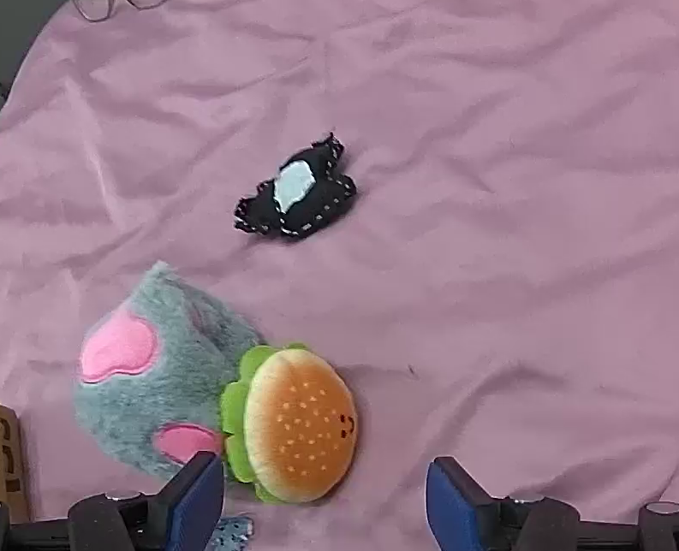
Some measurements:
ok so the black patch toy seen at <297, 193> and point <444, 262>, which one is further away from the camera in this shot -> The black patch toy seen at <297, 193>
Estimate the distance between the camera and the burger plush seen at <300, 435>. -> ~9.1 inches
distance camera point <276, 253> -> ~12.7 inches
Give me the range from the camera to point <1, 386>. -> ~14.9 inches
which is deeper point <376, 89> or point <312, 461> -> Point <376, 89>
Measure how far the burger plush seen at <300, 435> and the black patch toy seen at <297, 193> are from each other. -> ~5.3 inches
Distance of point <444, 262> relative to point <1, 386>? -> ~11.9 inches
